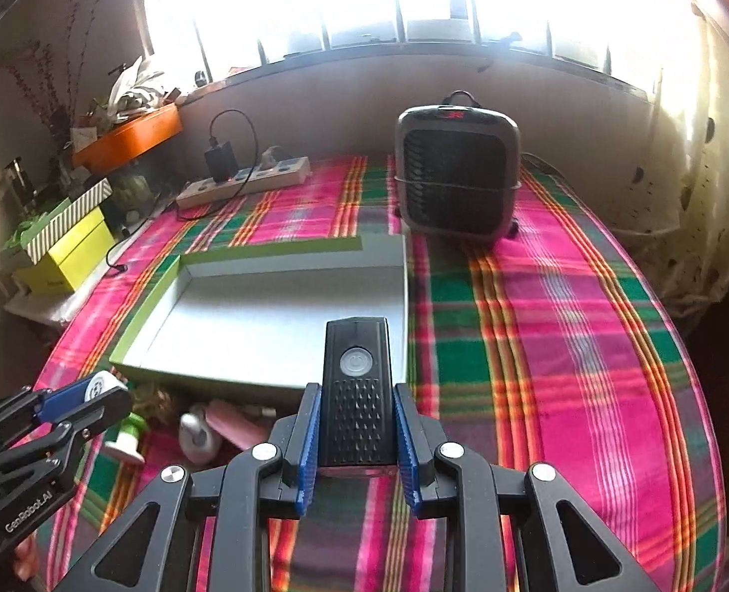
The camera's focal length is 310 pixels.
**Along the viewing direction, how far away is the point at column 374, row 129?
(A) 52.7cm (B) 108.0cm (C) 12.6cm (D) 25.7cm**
(A)

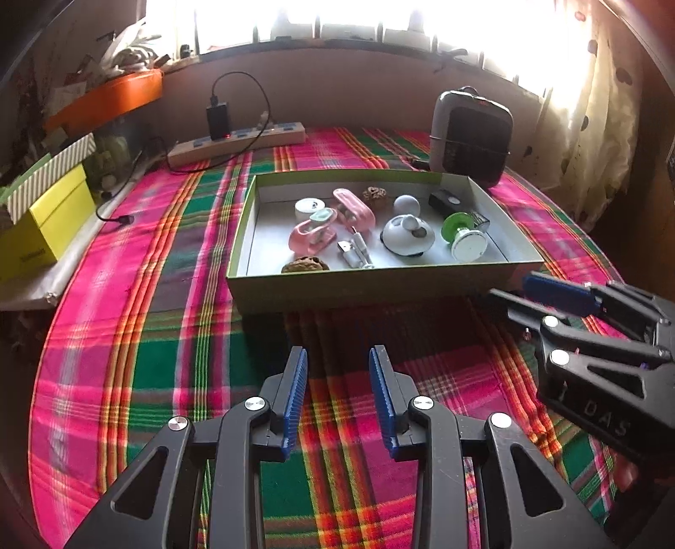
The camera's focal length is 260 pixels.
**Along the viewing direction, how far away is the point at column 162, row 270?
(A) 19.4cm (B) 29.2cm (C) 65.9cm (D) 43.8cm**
(A)

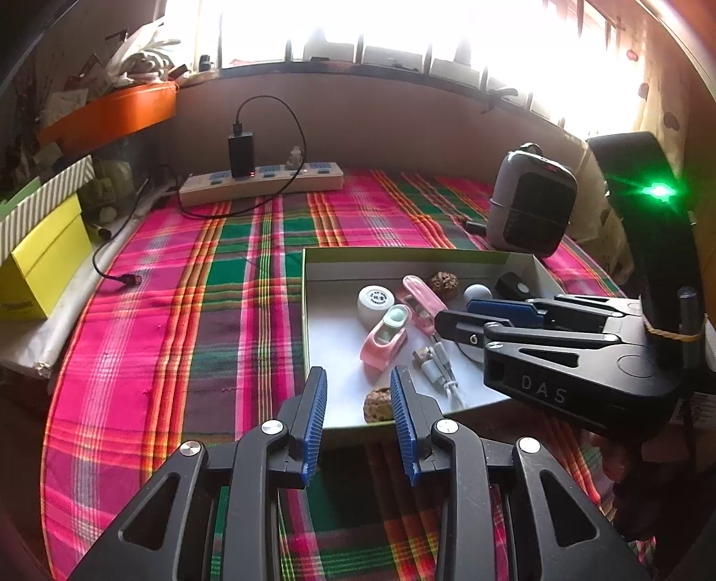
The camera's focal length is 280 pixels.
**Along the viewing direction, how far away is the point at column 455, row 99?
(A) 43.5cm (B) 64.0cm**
(A)

